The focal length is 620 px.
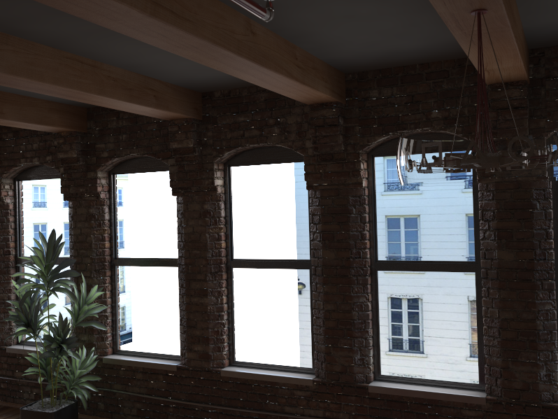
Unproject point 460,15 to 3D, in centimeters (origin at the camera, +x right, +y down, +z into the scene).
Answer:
(88, -94, 303)

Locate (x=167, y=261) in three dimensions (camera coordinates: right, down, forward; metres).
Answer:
(-1.17, 0.54, 6.45)

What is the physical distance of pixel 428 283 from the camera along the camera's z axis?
5.35 metres

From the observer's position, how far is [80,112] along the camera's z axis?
655 centimetres

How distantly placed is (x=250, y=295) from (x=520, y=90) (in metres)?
3.03

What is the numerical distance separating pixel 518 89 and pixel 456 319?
1925mm

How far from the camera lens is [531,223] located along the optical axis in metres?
4.85

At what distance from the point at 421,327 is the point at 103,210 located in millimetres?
3540

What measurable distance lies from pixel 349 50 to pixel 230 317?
2.90 m

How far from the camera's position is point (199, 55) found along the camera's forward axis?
3583 mm

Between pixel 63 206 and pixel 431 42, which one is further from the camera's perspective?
pixel 63 206

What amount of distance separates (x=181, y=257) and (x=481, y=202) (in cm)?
292

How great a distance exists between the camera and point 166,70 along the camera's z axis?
199 inches

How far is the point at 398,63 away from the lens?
5108mm

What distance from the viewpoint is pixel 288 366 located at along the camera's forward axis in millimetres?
5892

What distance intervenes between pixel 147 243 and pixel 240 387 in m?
1.82

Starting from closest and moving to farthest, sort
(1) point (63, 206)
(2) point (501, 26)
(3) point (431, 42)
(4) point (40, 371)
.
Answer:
1. (2) point (501, 26)
2. (3) point (431, 42)
3. (4) point (40, 371)
4. (1) point (63, 206)

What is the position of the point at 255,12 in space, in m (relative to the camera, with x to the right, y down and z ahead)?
(-0.10, -0.80, 2.52)

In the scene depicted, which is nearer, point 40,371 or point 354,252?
point 354,252

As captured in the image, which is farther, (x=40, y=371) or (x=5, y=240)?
(x=5, y=240)

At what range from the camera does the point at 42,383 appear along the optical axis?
6.96m

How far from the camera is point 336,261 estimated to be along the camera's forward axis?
551 cm

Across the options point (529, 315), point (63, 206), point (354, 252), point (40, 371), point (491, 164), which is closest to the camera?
point (491, 164)
